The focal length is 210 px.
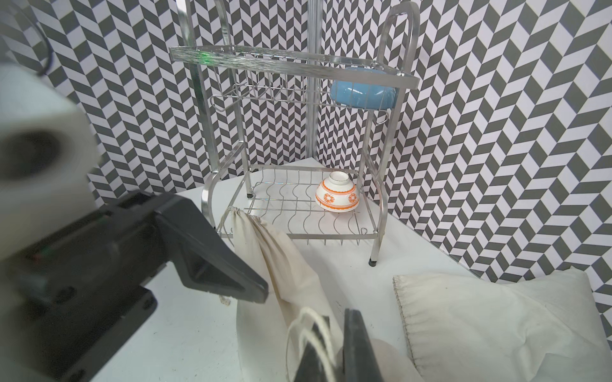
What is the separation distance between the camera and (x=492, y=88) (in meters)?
0.355

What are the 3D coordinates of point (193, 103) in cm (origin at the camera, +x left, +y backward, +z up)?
(33.4, -57.6, 23.6)

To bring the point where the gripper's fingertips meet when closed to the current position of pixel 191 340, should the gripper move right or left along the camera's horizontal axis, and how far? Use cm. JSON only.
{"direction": "left", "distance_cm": 19.4}

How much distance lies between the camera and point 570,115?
0.294 m

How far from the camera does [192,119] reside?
0.597 metres

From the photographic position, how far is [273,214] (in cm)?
56.3

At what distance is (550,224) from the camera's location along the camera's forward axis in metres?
0.342

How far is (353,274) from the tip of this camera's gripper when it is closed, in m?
0.354

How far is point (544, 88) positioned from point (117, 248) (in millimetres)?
499

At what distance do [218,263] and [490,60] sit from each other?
0.472m

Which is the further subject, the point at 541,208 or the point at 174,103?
the point at 174,103

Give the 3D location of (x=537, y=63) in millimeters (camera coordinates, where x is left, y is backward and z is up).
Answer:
(-316, -306, 180)

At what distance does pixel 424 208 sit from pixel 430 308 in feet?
0.761

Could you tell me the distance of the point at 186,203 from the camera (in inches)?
5.38

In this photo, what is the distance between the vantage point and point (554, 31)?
285 millimetres

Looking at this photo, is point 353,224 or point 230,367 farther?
point 353,224

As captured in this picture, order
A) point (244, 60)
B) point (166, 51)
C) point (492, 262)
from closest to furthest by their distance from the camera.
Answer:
point (244, 60), point (492, 262), point (166, 51)

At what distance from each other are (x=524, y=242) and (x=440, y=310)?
0.194m

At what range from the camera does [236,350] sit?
315 mm

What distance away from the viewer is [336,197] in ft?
1.679

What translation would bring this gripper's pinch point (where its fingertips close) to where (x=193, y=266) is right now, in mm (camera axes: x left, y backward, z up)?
(86, -45, 9)

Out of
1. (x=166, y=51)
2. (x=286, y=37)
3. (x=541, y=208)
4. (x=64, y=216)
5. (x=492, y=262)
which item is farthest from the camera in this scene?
(x=286, y=37)

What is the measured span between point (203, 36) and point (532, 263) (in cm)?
80.6

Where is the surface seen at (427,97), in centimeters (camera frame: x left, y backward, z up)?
(-23.1, -44.7, 19.5)

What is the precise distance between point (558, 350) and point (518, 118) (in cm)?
31.2

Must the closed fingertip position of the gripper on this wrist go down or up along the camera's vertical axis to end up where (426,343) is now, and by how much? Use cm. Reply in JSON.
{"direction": "down", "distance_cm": 15.4}

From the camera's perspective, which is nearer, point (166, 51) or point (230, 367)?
point (230, 367)
